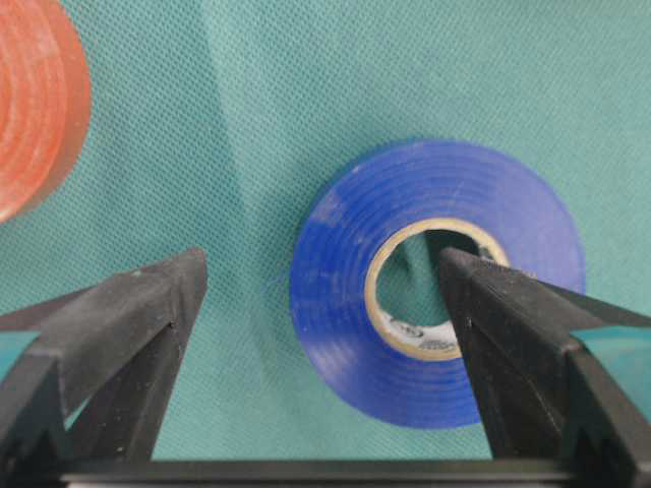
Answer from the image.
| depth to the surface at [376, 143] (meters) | 0.172 |
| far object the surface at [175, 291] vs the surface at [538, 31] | surface at [538, 31] |
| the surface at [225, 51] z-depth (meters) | 0.166 |
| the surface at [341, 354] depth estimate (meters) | 0.161 |
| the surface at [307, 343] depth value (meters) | 0.160 |
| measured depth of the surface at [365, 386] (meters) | 0.162 |
